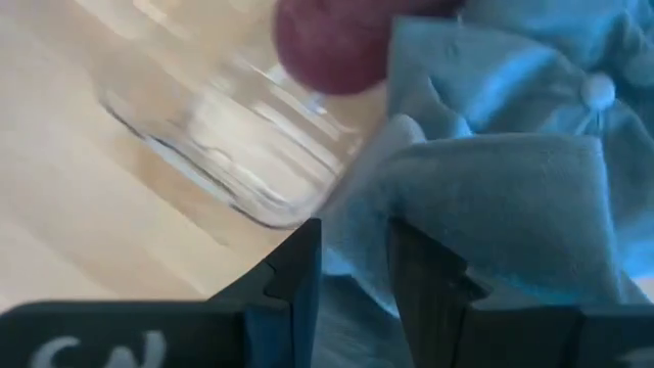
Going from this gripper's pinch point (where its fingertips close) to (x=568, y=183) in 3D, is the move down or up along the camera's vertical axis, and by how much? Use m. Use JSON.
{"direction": "up", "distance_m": 0.019}

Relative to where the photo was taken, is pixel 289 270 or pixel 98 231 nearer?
pixel 289 270

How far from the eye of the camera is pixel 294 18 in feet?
0.94

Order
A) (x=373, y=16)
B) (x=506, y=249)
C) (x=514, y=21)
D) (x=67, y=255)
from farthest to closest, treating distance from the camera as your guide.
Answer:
(x=67, y=255)
(x=373, y=16)
(x=514, y=21)
(x=506, y=249)

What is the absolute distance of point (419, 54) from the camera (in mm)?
175

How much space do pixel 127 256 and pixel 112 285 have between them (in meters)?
0.03

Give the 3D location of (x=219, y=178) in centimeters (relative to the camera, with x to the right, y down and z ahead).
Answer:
(-10.1, -0.5, 31.7)

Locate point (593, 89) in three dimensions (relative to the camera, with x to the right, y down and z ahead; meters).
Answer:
(0.125, -0.044, 0.154)

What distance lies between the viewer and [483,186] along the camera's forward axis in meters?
0.09

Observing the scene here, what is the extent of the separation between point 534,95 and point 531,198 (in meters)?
0.10

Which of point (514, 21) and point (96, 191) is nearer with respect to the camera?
point (514, 21)

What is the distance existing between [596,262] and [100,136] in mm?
372

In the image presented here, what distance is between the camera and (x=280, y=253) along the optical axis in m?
0.08

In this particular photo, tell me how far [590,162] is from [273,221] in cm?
26.2

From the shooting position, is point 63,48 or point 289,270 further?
point 63,48

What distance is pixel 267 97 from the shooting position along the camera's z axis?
0.33 metres

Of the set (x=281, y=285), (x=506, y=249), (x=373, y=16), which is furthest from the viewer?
(x=373, y=16)

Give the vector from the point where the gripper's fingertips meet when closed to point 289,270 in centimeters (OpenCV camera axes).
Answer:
(-1.8, 0.0, -3.8)

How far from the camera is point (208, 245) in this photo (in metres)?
0.31

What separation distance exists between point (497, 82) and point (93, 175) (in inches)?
13.37

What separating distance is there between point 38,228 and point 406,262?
14.05 inches

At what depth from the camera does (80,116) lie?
317 mm

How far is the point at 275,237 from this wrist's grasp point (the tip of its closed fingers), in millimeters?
215

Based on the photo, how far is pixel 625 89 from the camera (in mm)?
161

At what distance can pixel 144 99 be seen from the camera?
0.32m

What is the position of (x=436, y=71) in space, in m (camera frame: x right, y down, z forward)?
(0.056, -0.057, 0.168)

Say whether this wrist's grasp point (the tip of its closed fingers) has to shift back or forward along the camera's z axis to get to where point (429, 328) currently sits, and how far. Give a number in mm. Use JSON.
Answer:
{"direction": "back", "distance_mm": 32}
